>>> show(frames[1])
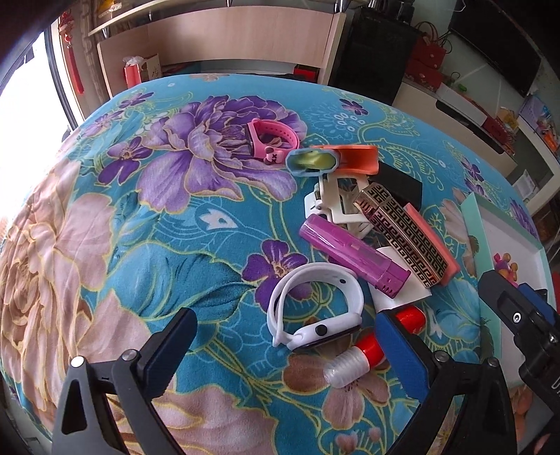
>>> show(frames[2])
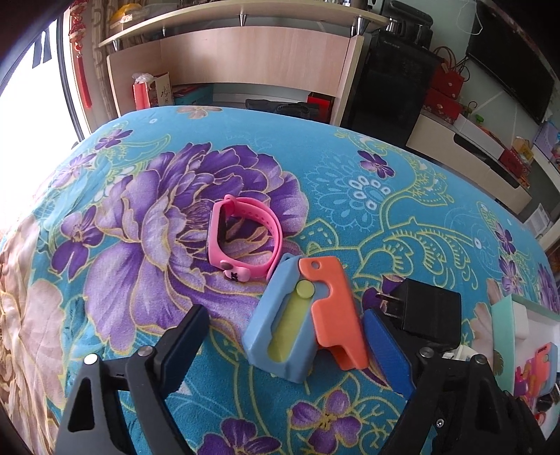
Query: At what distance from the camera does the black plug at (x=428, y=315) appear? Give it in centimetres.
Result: 10.5
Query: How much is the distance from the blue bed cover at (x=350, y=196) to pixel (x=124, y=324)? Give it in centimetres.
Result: 20.1
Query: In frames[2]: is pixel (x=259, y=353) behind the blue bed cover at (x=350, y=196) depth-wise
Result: No
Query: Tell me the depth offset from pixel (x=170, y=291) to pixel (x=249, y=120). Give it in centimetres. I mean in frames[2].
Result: 12.6
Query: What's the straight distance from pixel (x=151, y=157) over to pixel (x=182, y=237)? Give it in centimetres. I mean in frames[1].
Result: 10.9
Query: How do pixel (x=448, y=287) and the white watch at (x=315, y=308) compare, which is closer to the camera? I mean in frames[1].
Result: white watch at (x=315, y=308)
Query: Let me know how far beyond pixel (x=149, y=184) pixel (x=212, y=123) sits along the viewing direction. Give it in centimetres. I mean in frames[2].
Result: 7.0
